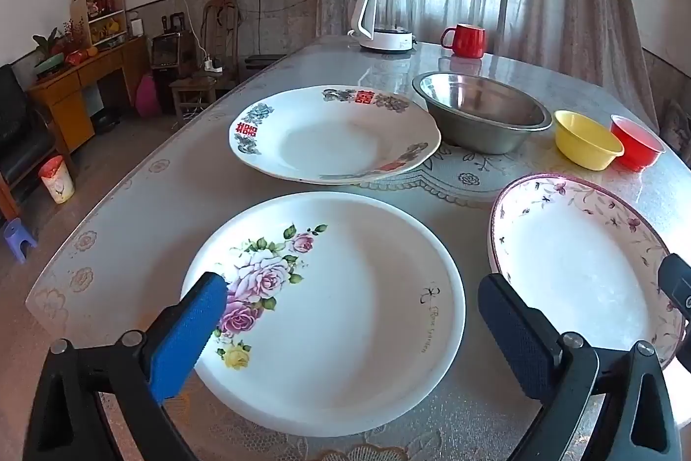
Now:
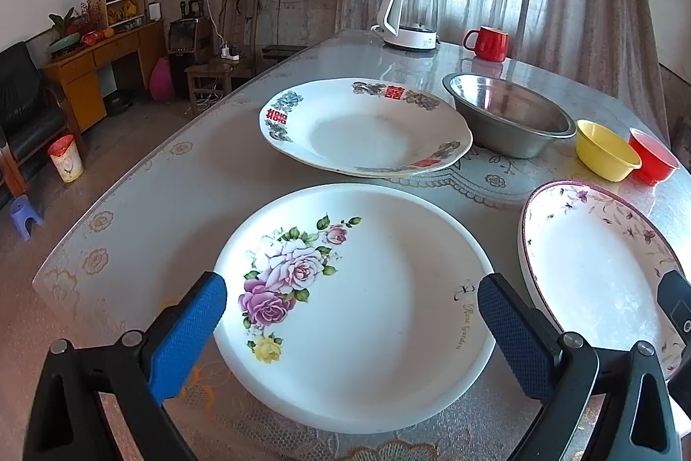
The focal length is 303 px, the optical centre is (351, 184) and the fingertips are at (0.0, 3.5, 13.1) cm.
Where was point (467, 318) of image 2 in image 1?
[433, 321]
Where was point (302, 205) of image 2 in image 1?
[269, 216]
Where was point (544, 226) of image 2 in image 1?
[518, 222]
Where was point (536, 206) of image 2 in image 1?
[509, 202]
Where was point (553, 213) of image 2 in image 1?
[529, 208]
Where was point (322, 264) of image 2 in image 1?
[288, 273]
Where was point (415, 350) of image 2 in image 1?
[380, 354]
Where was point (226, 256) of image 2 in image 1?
[195, 269]
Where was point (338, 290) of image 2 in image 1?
[304, 297]
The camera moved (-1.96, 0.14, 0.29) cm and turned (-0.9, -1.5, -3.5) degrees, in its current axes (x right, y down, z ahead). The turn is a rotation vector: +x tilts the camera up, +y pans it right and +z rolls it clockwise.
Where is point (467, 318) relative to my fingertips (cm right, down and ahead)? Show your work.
In image 1: (433, 321)
Lens distortion: too large to triangulate
Depth by eye ≈ 14.3 cm
Right of the camera ≈ 6.3 cm
Down from the camera ≈ 7.2 cm
From the fingertips = (right, down, depth) − fingertips = (6.3, 7.2, 14.3) − (0.0, 3.5, 13.1) = (6.3, 3.7, 1.2) cm
If I closed now, would that point be between the fingertips? no
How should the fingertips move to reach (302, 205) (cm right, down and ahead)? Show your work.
In image 1: (269, 216)
Lens distortion: too large to triangulate
Depth by eye ≈ 19.3 cm
Right of the camera = (x − centre x) × depth ÷ focal length = (302 − 351) × 19.3 ÷ 303 = -3.1 cm
Down from the camera = (y − centre y) × depth ÷ focal length = (205 − 184) × 19.3 ÷ 303 = 1.3 cm
From the fingertips = (right, down, depth) − fingertips = (-3.1, 1.3, 19.3) − (0.0, 3.5, 13.1) = (-3.1, -2.2, 6.2) cm
If I closed now, would that point be between the fingertips? no
